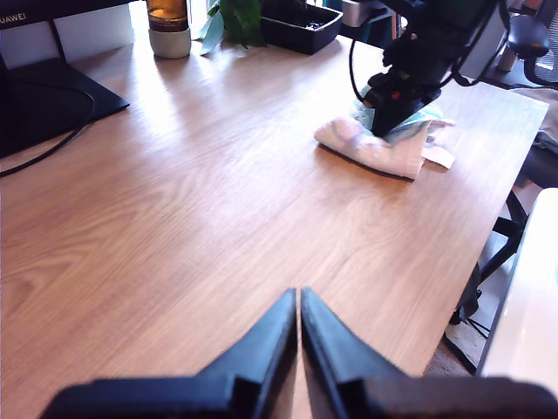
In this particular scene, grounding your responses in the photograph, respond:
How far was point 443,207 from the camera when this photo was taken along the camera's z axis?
0.41m

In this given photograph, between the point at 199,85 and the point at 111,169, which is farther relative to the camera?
the point at 199,85

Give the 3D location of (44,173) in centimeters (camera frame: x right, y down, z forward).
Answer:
(-24.3, -4.1, 40.1)

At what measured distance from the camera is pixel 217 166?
0.43 meters

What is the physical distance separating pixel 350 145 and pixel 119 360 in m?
0.32

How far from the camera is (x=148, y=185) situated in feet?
1.31

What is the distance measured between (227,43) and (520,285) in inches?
23.11

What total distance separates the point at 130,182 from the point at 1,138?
0.521 ft

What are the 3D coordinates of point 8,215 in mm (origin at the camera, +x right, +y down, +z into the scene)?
(-248, 1, 354)

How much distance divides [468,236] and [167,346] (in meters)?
0.29

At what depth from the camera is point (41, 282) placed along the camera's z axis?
1.005ft

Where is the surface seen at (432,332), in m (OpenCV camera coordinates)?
(0.113, 0.091, 0.305)

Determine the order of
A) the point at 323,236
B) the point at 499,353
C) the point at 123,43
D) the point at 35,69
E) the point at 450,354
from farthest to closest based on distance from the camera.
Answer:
the point at 450,354, the point at 123,43, the point at 35,69, the point at 323,236, the point at 499,353

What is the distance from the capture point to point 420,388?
5.5cm

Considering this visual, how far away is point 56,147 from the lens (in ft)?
1.41

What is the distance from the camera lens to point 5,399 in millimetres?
242

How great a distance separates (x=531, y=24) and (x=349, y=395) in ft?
3.85

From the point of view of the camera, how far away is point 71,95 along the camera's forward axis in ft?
1.65

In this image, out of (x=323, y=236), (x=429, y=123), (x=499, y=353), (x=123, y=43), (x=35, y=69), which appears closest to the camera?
(x=499, y=353)

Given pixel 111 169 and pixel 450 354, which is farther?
pixel 450 354

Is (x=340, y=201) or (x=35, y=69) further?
(x=35, y=69)

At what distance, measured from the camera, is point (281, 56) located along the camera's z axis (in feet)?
2.21

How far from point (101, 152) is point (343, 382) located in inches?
16.91
